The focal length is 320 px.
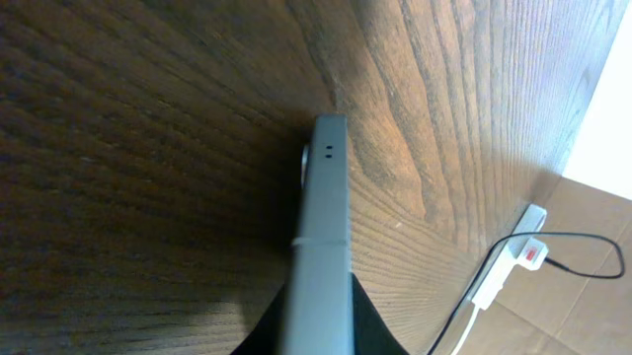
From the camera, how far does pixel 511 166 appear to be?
0.29 metres

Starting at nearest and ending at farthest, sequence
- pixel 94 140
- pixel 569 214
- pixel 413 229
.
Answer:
pixel 94 140
pixel 413 229
pixel 569 214

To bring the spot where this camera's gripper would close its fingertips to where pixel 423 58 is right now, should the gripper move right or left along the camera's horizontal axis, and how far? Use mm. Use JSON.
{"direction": "right", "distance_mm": 34}

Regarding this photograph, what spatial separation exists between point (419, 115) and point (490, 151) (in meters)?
0.12

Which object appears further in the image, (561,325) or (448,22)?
(561,325)

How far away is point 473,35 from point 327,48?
7.7cm

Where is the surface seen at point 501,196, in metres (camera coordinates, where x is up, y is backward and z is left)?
(-0.019, -0.319, -0.182)

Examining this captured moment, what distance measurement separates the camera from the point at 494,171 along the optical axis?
0.803 feet

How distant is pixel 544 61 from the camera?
0.688ft

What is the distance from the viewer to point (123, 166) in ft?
0.17

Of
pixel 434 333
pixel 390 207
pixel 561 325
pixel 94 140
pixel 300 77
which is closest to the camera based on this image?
pixel 94 140

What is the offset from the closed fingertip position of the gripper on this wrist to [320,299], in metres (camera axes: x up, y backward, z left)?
(0.016, 0.048, -0.001)

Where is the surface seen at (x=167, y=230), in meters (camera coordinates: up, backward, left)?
(-0.010, -0.062, 0.029)

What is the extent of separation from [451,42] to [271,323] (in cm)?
10.4

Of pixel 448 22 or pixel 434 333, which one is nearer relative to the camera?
pixel 448 22

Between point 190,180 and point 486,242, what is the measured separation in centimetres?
40.5

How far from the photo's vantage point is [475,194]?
234mm

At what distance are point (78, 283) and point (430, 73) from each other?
109 millimetres

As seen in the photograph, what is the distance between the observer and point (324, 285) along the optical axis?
0.160 ft

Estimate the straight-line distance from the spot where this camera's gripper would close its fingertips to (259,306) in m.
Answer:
0.02

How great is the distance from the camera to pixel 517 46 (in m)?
0.16

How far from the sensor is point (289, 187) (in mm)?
82

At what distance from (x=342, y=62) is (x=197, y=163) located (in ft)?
0.13

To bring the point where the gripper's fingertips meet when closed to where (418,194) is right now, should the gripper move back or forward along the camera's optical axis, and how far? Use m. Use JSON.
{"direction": "forward", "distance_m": 0.054}

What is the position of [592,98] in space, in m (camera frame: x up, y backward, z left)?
(0.140, -0.554, -0.478)

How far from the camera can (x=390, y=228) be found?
0.470ft
